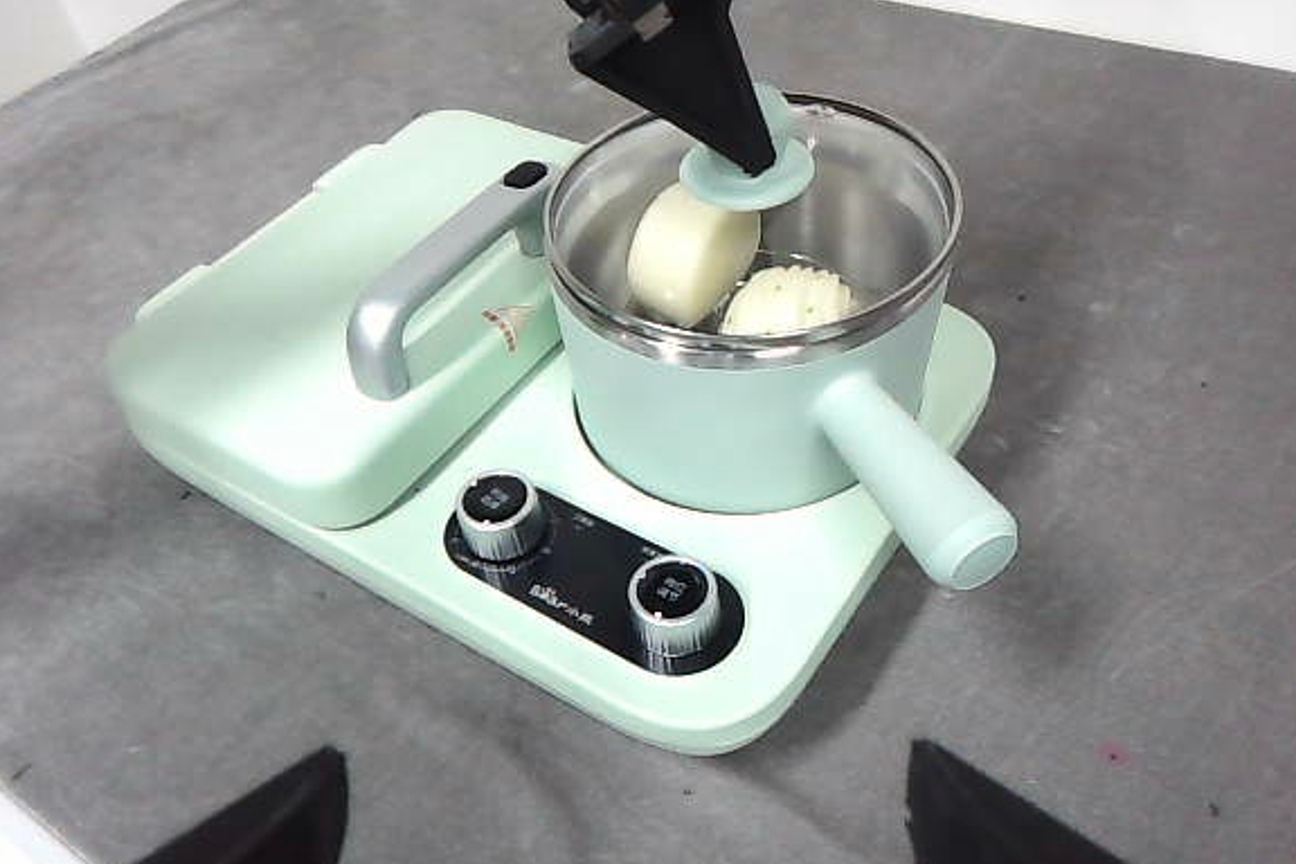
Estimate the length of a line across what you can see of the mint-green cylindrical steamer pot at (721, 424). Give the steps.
Actual size ~ 14.0 cm
Edges: (574, 391), (933, 330)
Size in the image = sqrt((933 - 574)**2 + (391 - 330)**2) = 364 px
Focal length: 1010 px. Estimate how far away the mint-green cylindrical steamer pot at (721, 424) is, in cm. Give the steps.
Depth = focal length * actual size / size in the image = 1010 * 14.0 / 364 = 38.8 cm
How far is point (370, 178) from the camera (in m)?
0.532
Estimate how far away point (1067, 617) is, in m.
0.427
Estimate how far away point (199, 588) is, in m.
0.487
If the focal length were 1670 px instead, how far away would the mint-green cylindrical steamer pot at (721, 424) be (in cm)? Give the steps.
Depth = focal length * actual size / size in the image = 1670 * 14.0 / 364 = 64.2 cm
